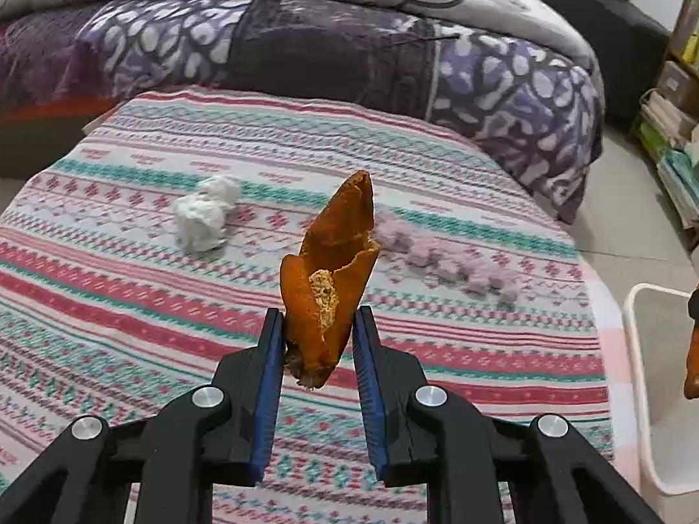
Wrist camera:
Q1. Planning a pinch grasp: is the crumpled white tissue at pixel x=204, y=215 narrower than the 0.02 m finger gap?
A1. no

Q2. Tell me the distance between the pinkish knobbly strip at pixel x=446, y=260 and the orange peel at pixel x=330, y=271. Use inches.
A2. 8.7 in

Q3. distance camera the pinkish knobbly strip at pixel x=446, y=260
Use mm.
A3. I'd say 314 mm.

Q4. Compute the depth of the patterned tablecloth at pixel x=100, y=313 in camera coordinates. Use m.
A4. About 0.270 m.

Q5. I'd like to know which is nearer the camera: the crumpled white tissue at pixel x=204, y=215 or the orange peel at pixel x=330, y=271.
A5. The orange peel.

